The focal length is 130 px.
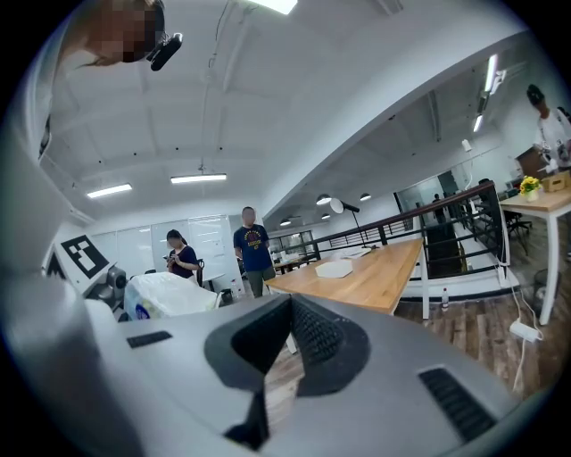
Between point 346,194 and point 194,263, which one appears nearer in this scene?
point 194,263

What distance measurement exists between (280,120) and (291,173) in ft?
4.345

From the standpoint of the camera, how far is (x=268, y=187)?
3801 millimetres

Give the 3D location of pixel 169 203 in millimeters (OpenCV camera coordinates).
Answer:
(-3453, -680, 3078)

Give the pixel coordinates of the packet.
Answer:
[169, 294]

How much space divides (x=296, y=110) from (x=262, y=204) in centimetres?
281.4

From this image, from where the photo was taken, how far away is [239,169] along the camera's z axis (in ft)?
11.832

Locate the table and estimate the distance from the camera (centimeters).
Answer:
(376,273), 56.7 centimeters

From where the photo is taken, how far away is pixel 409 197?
559.0cm

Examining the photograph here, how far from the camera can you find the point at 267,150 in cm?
341.9

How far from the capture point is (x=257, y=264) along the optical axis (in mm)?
1796

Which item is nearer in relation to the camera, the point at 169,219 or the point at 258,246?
the point at 258,246

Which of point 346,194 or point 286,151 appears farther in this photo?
point 346,194

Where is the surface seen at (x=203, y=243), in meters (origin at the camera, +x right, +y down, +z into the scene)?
(-2.355, 0.427, 3.291)

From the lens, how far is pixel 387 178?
552.9 centimetres

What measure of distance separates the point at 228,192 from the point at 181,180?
1723 millimetres

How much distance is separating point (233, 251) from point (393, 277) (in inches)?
148.45

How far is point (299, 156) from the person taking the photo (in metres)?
2.447

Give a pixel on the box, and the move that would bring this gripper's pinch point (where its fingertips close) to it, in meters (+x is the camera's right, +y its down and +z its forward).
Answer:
(335, 267), offset (0.282, 0.191, 0.677)

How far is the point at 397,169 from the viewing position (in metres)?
5.012
